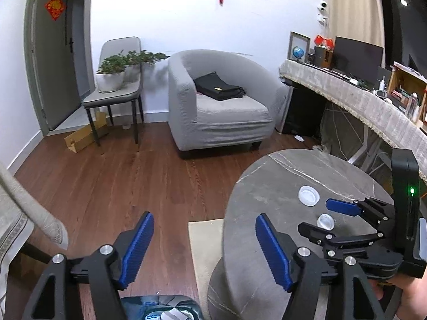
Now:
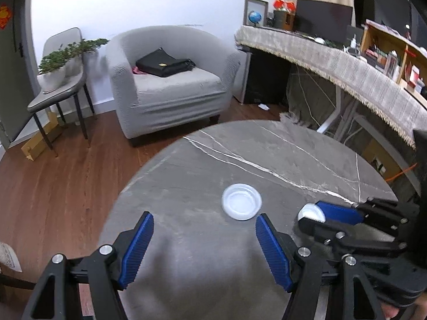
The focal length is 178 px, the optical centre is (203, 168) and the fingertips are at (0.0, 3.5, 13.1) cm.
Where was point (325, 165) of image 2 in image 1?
[354, 185]
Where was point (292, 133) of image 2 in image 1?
[331, 161]
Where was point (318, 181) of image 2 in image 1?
[348, 193]
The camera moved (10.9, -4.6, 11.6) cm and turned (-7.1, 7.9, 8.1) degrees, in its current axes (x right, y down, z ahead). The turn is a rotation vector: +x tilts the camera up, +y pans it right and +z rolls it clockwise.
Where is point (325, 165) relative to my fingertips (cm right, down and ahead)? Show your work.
Match in image 1: (354, 185)
Lens distortion: too large to triangulate
Depth by eye ≈ 23.4 cm
Right of the camera ≈ 19.4 cm
Down from the camera ≈ -0.5 cm
From the fingertips = (right, down, depth) - fingertips = (19.4, -0.5, 23.4) - (0.0, 3.5, 13.1) = (19.4, -4.0, 10.3) cm
Would closing now pinch that exact spot? no
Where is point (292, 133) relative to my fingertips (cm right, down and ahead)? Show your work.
Match in image 1: (331, 161)
Lens distortion: too large to triangulate
Depth by eye ≈ 28.6 cm
Right of the camera ≈ 15.8 cm
Down from the camera ≈ -6.3 cm
From the fingertips = (right, down, depth) - fingertips = (15.8, -6.3, 28.6) - (0.0, 3.5, 13.1) = (15.8, -9.8, 15.5) cm
Would closing now pinch that exact spot? no
